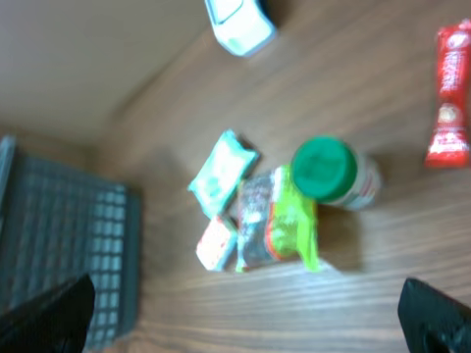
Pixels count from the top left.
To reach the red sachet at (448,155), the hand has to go right.
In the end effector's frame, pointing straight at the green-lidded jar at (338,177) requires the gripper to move down.
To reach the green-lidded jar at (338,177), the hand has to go right.
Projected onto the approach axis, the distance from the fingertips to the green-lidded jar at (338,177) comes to 7.9 in.
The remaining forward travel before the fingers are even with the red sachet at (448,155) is 8.3 in.
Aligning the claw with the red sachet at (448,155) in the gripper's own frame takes 7.5 in right and 1.4 in down.
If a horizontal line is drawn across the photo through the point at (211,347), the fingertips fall above it.
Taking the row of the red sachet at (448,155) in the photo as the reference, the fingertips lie below it.
